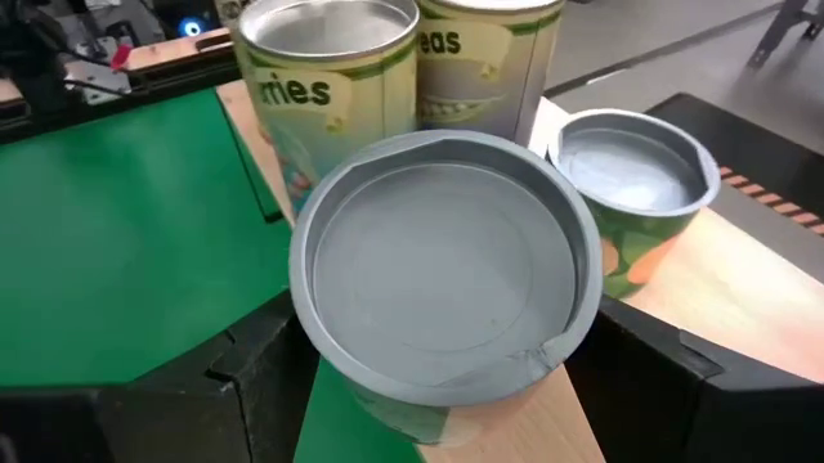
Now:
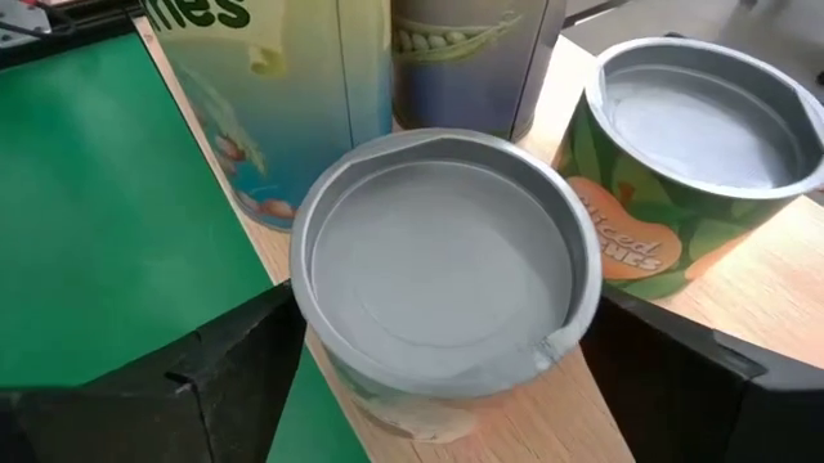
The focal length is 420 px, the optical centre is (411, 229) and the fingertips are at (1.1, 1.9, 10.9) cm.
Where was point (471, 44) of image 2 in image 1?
[472, 112]
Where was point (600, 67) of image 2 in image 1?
[560, 129]
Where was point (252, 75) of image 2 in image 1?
[326, 132]
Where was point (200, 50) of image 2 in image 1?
[295, 118]
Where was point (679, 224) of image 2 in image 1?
[611, 236]
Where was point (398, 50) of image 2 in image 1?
[421, 114]
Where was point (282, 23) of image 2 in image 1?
[349, 102]
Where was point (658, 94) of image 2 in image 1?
[602, 148]
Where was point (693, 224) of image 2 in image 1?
[620, 236]
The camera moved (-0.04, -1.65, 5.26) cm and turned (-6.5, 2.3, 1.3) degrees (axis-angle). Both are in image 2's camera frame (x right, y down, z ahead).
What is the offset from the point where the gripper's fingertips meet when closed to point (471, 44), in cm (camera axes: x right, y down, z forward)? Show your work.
Match in image 1: (472, 112)
Lens distortion: small
Without the rotation = (472, 112) rotated by (6.5, -2.3, -1.3) degrees = (454, 58)
Disparity in x = 454 − 471 = -17 px
Pixels from centre = 454 − 411 = 43 px
Depth = (focal length × move right − pixels from centre × move ahead) ÷ disparity = (420 × (-0.04) − 43 × 5.26) ÷ (-17) = (-16.8 − 226.18) ÷ (-17) = -242.98 ÷ (-17) = 14.3 cm
Right of the camera = (x − centre x) × depth ÷ focal length = (471 − 411) × 14.3 ÷ 420 = 2.0 cm
Down from the camera = (y − centre y) × depth ÷ focal length = (44 − 229) × 14.3 ÷ 420 = -6.3 cm
Offset = (right, down, depth) − fingertips = (2.0, -6.3, 14.3) − (1.1, 1.9, 10.9) = (0.9, -8.2, 3.4) cm
If I closed now, would that point be between the fingertips? no
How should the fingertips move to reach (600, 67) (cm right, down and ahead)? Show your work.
Match in image 1: (560, 129)
Lens distortion: small
Without the rotation = (560, 129) rotated by (6.5, -2.3, -1.3) degrees = (543, 75)
Disparity in x = 543 − 600 = -57 px
Pixels from centre = 543 − 411 = 132 px
Depth = (focal length × move right − pixels from centre × move ahead) ÷ disparity = (420 × (-0.04) − 132 × 5.26) ÷ (-57) = (-16.8 − 694.32) ÷ (-57) = -711.12 ÷ (-57) = 12.5 cm
Right of the camera = (x − centre x) × depth ÷ focal length = (600 − 411) × 12.5 ÷ 420 = 5.6 cm
Down from the camera = (y − centre y) × depth ÷ focal length = (67 − 229) × 12.5 ÷ 420 = -4.8 cm
Offset = (right, down, depth) − fingertips = (5.6, -4.8, 12.5) − (1.1, 1.9, 10.9) = (4.5, -6.7, 1.6) cm
If I closed now, would that point be between the fingertips? no
